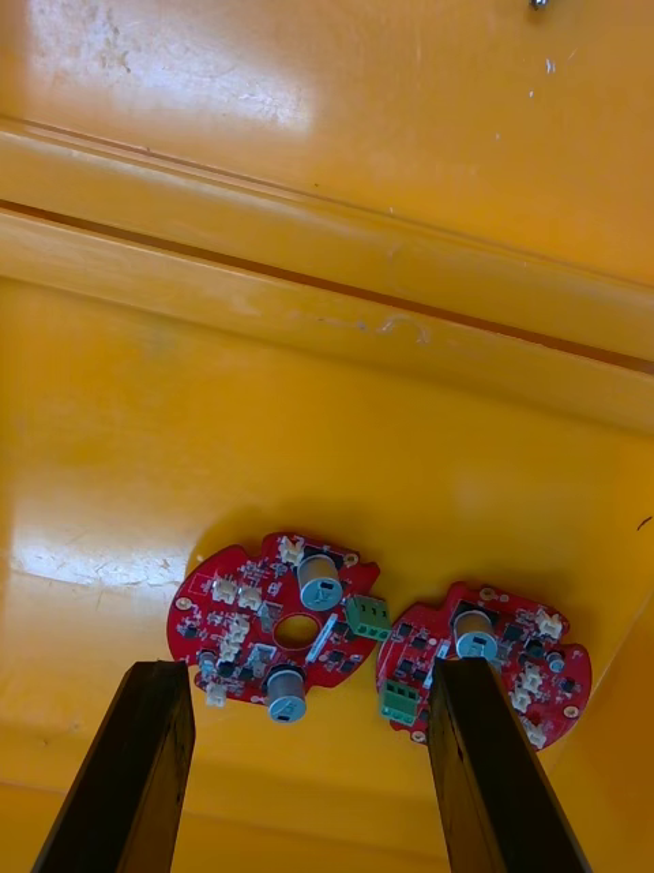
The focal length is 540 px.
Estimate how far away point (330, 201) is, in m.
0.177
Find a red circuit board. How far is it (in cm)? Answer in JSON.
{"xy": [196, 622], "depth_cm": 21.9}
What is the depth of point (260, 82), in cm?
16.6
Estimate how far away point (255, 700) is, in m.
0.239
